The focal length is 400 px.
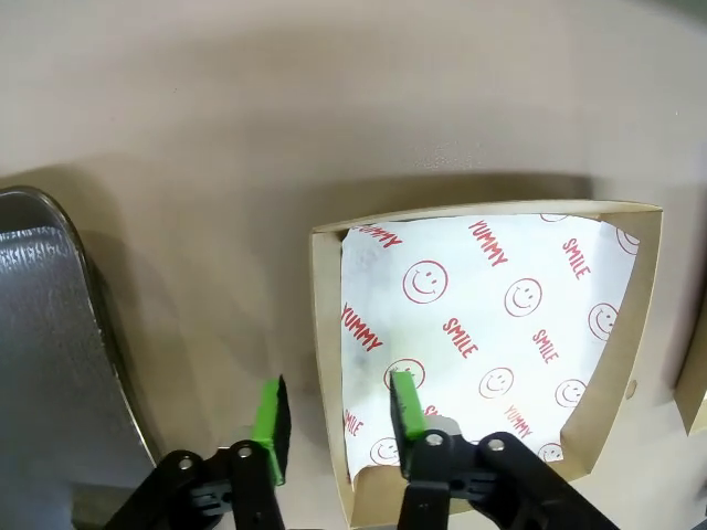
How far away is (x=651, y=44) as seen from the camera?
12.5 centimetres

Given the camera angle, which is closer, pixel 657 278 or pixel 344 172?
pixel 344 172

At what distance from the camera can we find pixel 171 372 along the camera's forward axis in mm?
161

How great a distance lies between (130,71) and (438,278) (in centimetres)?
14.1

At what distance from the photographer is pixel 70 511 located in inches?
7.65

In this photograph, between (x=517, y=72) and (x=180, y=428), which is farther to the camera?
(x=180, y=428)

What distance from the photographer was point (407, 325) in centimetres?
15.9

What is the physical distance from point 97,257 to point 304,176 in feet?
0.296

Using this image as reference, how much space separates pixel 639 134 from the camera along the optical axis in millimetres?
139

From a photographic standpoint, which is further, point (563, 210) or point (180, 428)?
point (180, 428)

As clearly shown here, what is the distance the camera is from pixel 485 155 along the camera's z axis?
140 mm

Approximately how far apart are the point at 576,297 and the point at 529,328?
0.026 meters

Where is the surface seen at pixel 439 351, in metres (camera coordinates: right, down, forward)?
(0.039, 0.033, 0.165)

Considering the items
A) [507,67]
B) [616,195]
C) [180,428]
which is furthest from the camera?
[180,428]

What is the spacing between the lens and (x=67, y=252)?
5.42 inches

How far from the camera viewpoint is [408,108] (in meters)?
0.132

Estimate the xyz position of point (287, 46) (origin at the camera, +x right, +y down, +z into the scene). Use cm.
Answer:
(-2.0, -7.8, 12.2)

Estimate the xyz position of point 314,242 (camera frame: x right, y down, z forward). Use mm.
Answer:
(-10, -10, 129)

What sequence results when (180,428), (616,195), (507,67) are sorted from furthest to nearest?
(180,428) → (616,195) → (507,67)

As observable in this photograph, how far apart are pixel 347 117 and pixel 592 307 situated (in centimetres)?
13.5

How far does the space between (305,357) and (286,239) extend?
0.051m

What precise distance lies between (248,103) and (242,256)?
0.184 feet

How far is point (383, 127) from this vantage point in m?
0.134
